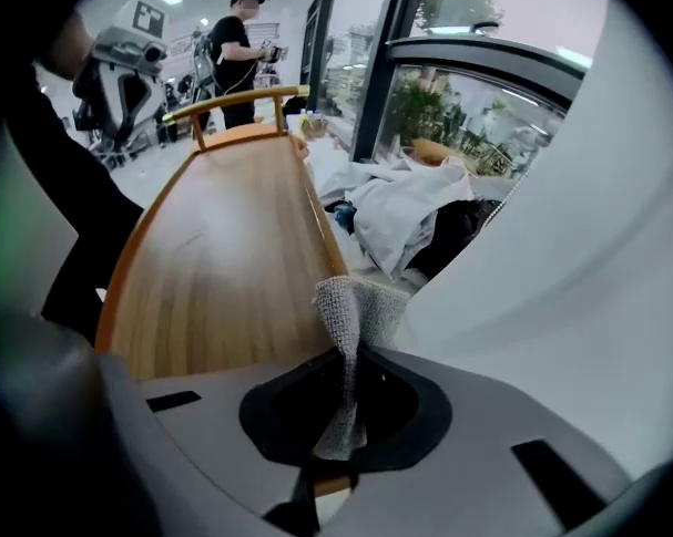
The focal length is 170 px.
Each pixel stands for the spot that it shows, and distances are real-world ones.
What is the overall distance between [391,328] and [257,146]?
0.489m

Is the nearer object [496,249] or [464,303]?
[496,249]

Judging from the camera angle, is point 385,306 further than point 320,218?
No

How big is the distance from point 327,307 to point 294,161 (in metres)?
0.320

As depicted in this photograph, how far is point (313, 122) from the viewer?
3.476 feet

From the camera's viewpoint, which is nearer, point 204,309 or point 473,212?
point 204,309

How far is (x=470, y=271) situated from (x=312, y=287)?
0.612 ft

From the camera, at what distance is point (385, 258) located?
0.323 m

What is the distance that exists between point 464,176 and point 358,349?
0.381 meters

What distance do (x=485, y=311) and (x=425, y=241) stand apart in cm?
20.1

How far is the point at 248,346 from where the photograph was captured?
0.122 meters

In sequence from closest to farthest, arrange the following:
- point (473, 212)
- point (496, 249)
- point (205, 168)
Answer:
1. point (496, 249)
2. point (205, 168)
3. point (473, 212)

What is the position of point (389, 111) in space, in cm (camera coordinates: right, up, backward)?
(27.0, 85.1, -67.2)

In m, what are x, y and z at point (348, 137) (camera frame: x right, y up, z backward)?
(0.079, 1.019, -1.104)

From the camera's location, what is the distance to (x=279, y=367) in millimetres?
115

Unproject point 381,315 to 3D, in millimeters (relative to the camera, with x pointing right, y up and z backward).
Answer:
(30, -31, -107)

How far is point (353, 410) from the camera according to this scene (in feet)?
0.310

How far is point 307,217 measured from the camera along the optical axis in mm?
205

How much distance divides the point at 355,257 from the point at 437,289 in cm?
29.5

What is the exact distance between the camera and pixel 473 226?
0.350m

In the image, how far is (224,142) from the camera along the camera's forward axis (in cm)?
36.0

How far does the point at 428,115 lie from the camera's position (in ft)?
4.837

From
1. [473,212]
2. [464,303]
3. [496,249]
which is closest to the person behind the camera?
[496,249]
